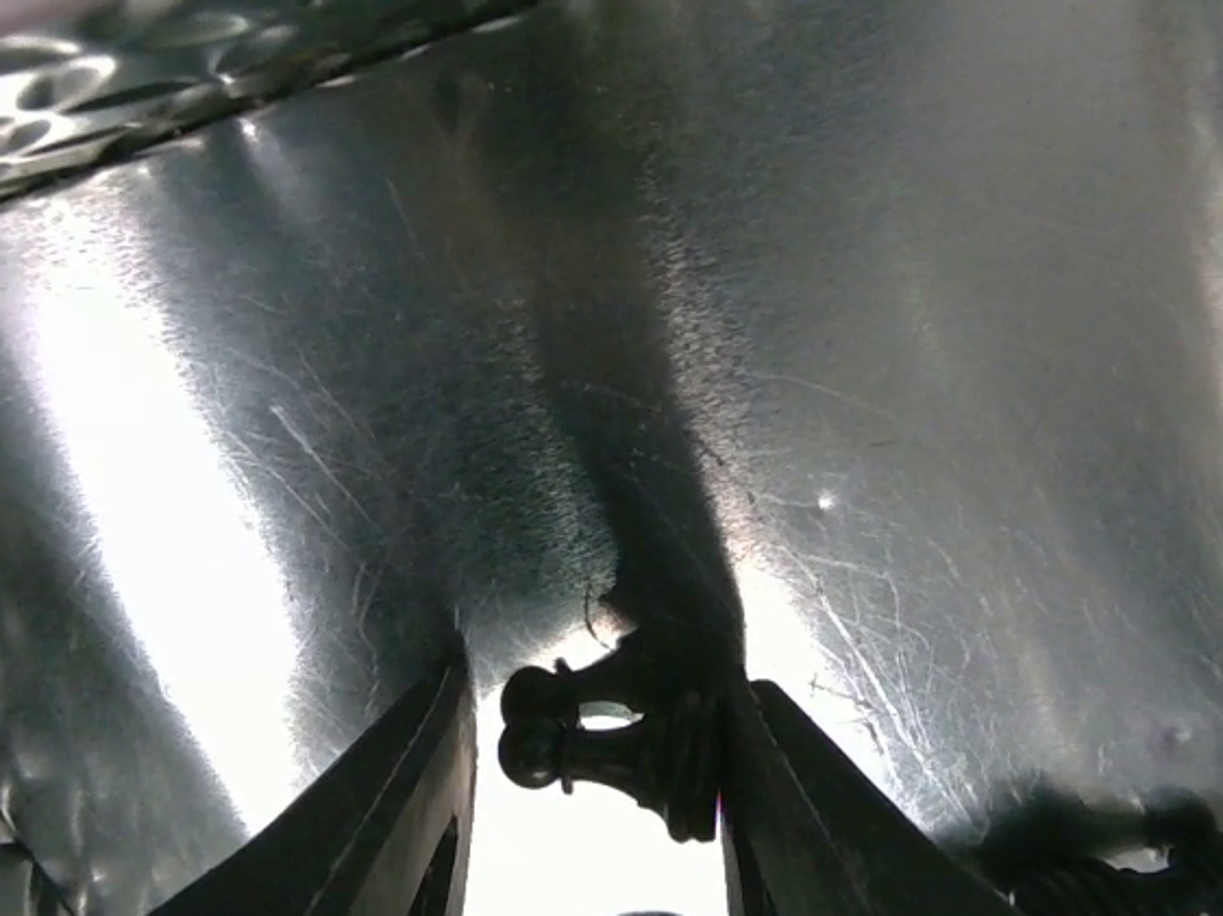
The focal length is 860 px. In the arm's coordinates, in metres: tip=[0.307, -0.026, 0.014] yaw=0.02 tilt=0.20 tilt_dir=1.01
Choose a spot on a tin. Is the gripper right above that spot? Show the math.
Tin: pixel (941, 336)
Going straight down, the gripper lands at: (601, 722)
Gap right in the picture ≈ 0.035 m
Gap up in the picture ≈ 0.042 m
Picture right, in the arm's axes = (cos(yaw), sin(yaw)) = (cos(0.02), sin(0.02)) = (1.000, 0.020)
Picture up, in the arm's axes = (-sin(yaw), cos(yaw)) = (-0.020, 1.000)
Move = gap right × picture right + gap up × picture up = 0.035 × (1.000, 0.020) + 0.042 × (-0.020, 1.000) = (0.034, 0.043) m
New position = tip + move = (0.307, -0.026) + (0.034, 0.043) = (0.341, 0.017) m
Distance to move = √(0.034² + 0.043²) = 0.055 m
Lined up (within 0.02 m)? 0.055 ≥ 0.02, so no
